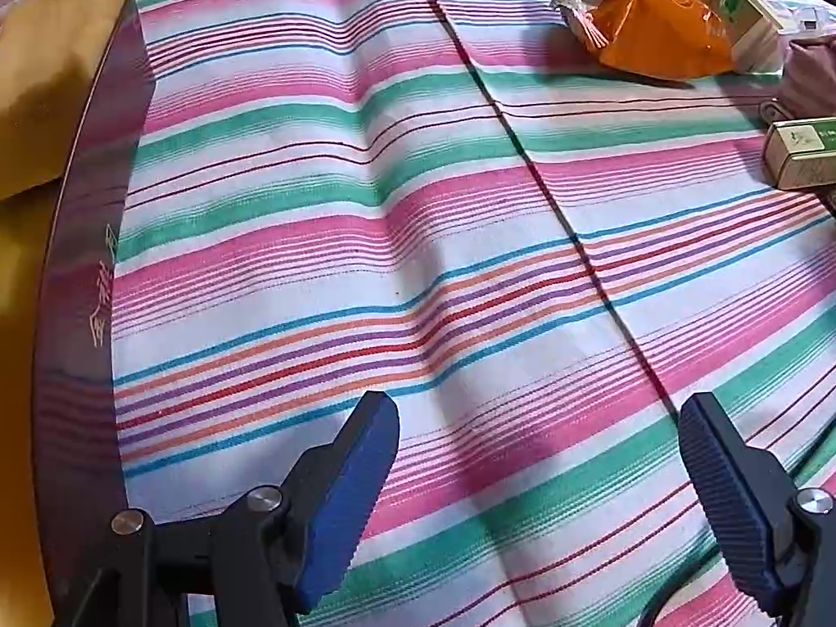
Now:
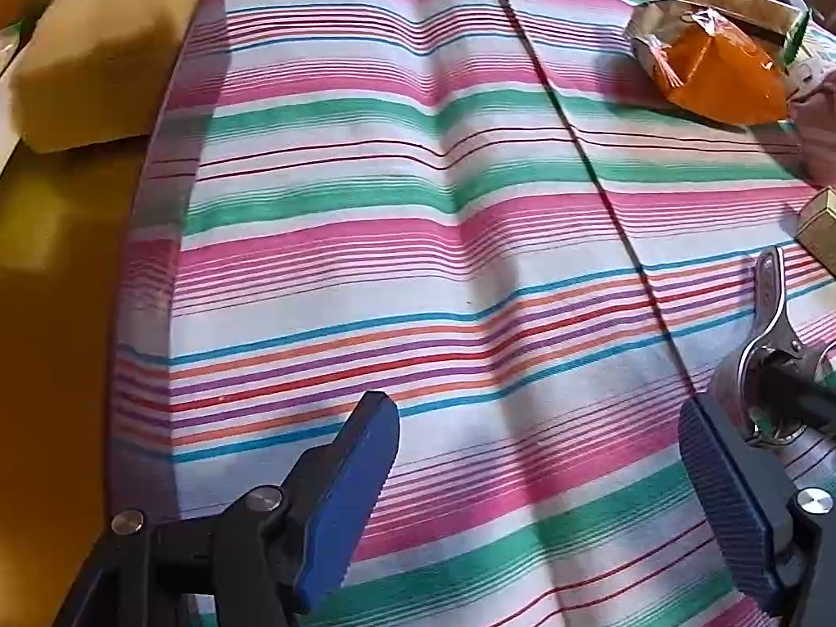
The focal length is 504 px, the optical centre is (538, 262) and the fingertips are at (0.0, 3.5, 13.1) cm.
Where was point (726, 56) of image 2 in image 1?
[656, 9]
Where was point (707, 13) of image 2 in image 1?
out of view
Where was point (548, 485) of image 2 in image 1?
[487, 474]
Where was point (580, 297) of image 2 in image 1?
[509, 274]
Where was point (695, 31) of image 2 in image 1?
out of view
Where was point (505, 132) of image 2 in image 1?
[426, 117]
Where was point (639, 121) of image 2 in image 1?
[572, 88]
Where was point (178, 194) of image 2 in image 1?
[103, 223]
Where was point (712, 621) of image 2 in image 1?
[687, 604]
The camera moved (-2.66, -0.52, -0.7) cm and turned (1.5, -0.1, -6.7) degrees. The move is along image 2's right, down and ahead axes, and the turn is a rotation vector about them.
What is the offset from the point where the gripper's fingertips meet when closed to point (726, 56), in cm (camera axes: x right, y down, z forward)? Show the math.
Match in image 1: (656, 9)
Lens distortion: too large to triangulate
Estimated depth ≈ 24.9 cm
Right of the camera ≈ 10.4 cm
Down from the camera ≈ -11.5 cm
From the fingertips = (right, down, depth) − fingertips = (10.4, -11.5, 24.9) − (0.0, 3.5, 13.1) = (10.4, -15.0, 11.8) cm
Would closing now pinch that exact spot? no
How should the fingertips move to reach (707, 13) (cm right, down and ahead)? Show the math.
Match in image 1: out of view, so can't triangulate
Estimated depth ≈ 25.7 cm
Right of the camera ≈ 9.9 cm
Down from the camera ≈ -14.6 cm
From the fingertips = (right, down, depth) − fingertips = (9.9, -14.6, 25.7) − (0.0, 3.5, 13.1) = (9.9, -18.1, 12.6) cm
Would closing now pinch that exact spot? no
